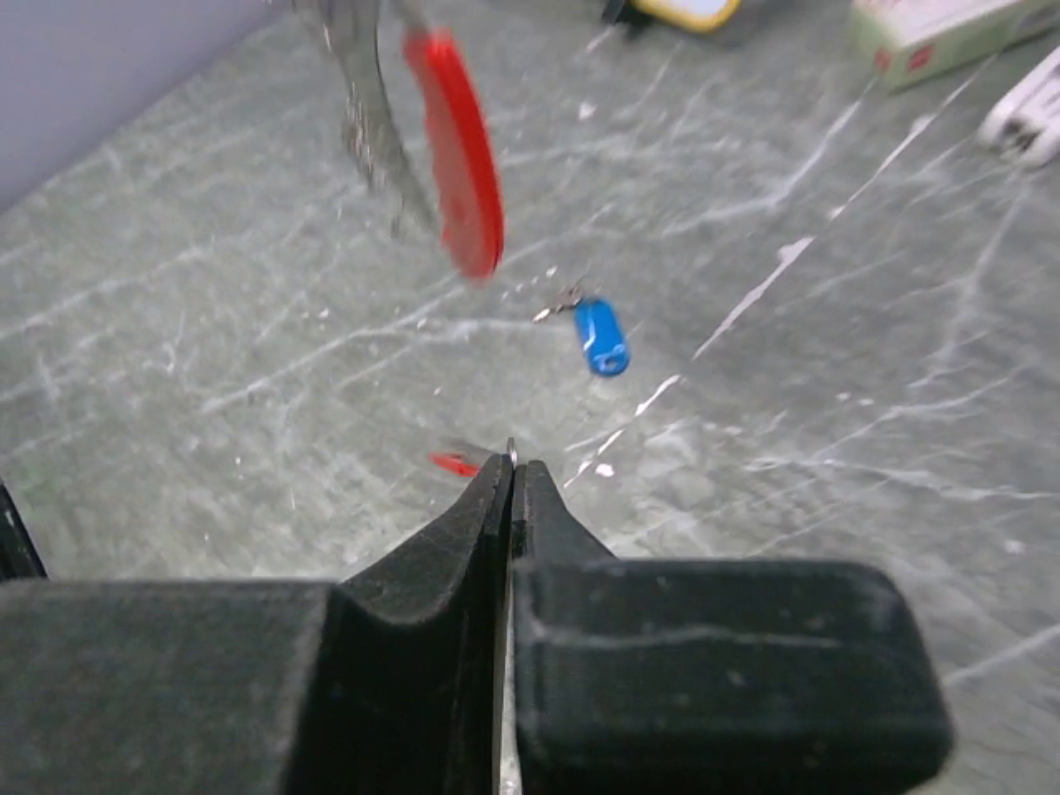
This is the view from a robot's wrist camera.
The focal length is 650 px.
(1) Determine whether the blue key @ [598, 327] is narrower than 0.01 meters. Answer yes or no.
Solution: No.
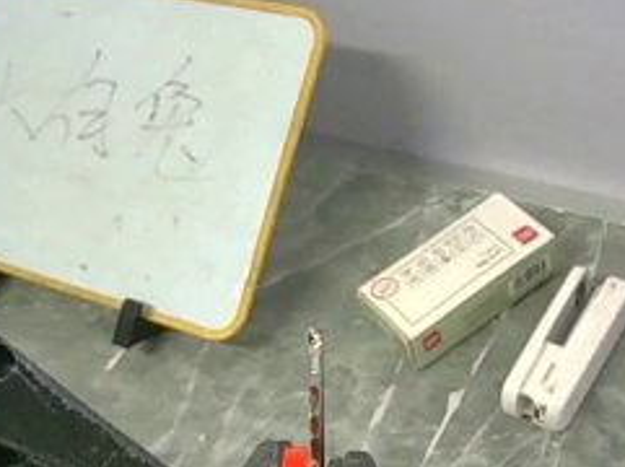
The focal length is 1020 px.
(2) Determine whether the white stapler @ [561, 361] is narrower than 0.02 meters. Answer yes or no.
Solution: No.
